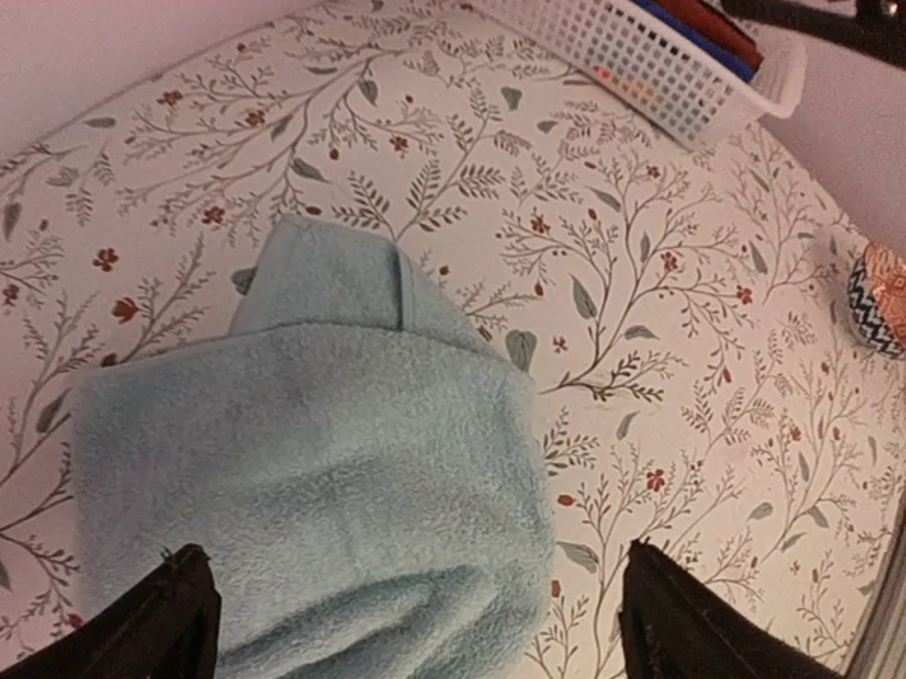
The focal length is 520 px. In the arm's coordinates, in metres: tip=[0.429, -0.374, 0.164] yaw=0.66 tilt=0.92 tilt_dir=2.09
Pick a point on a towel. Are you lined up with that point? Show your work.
Towel: pixel (339, 446)
Spot straight below the gripper: (367, 565)
Error right in the image ~ -0.014 m
Error up in the image ~ 0.055 m
Image right, in the arm's axes = (cos(yaw), sin(yaw)) = (cos(0.66), sin(0.66)) = (0.790, 0.613)
Image up, in the arm's axes = (-sin(yaw), cos(yaw)) = (-0.613, 0.790)
Move = error right * image right + error up * image up = -0.014 * (0.790, 0.613) + 0.055 * (-0.613, 0.790) = (-0.045, 0.035) m
Target = tip + move = (0.429, -0.374) + (-0.045, 0.035) = (0.384, -0.339) m
Distance to move = sqrt((-0.045)**2 + 0.035**2) = 0.057 m
Lined up (within 0.02 m)? 0.057 >= 0.02, so no
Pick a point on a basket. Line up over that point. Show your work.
Basket: pixel (567, 6)
Spot straight below the gripper: (367, 565)
Error right in the image ~ 0.141 m
Error up in the image ~ 0.404 m
Image right, in the arm's axes = (cos(yaw), sin(yaw)) = (cos(0.66), sin(0.66)) = (0.790, 0.613)
Image up, in the arm's axes = (-sin(yaw), cos(yaw)) = (-0.613, 0.790)
Move = error right * image right + error up * image up = 0.141 * (0.790, 0.613) + 0.404 * (-0.613, 0.790) = (-0.136, 0.406) m
Target = tip + move = (0.429, -0.374) + (-0.136, 0.406) = (0.293, 0.032) m
Distance to move = sqrt((-0.136)**2 + 0.406**2) = 0.428 m
Lined up before moving (within 0.02 m)? 0.428 >= 0.02, so no
